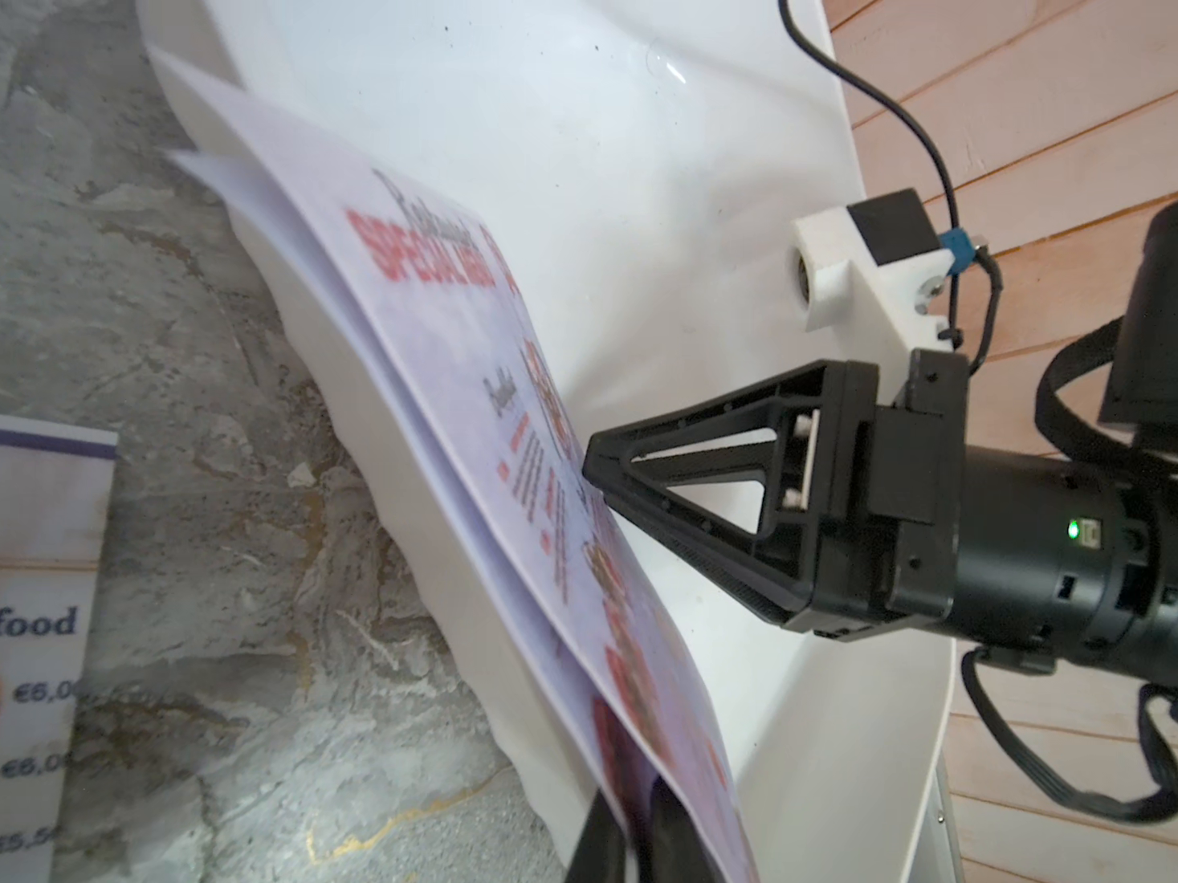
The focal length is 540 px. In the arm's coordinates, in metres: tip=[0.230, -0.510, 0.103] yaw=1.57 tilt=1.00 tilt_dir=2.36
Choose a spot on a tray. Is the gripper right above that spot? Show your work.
Tray: pixel (633, 124)
Spot straight below the gripper: (415, 720)
Error right in the image ≈ 0.074 m
Error up in the image ≈ 0.219 m
Image right, in the arm's axes = (cos(yaw), sin(yaw)) = (cos(1.57), sin(1.57)) = (0.001, 1.000)
Image up, in the arm's axes = (-sin(yaw), cos(yaw)) = (-1.000, 0.001)
Move = error right × image right + error up × image up = 0.074 × (0.001, 1.000) + 0.219 × (-1.000, 0.001) = (-0.219, 0.074) m
Goal = tip + move = (0.230, -0.510) + (-0.219, 0.074) = (0.011, -0.436) m
Length of the move = √((-0.219)² + 0.074²) = 0.231 m
Lined up (within 0.02 m)? 0.231 ≥ 0.02, so no
